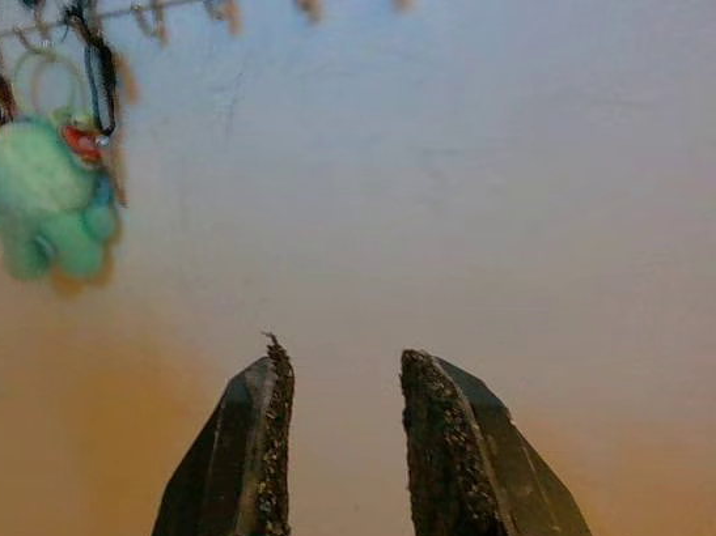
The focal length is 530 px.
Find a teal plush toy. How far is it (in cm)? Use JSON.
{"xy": [49, 208], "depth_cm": 30.2}
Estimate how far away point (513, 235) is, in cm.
23.7
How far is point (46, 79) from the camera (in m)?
0.313
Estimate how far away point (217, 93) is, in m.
0.274
